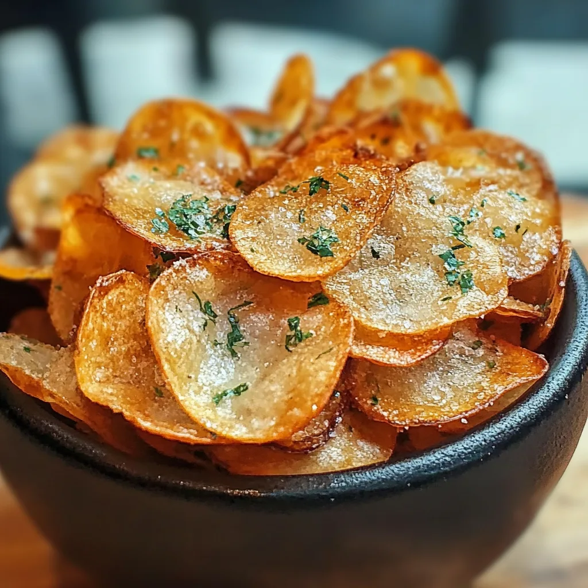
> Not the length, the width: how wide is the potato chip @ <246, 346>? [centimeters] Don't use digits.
five centimetres
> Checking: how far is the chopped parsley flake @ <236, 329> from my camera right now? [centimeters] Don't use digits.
twenty-nine centimetres
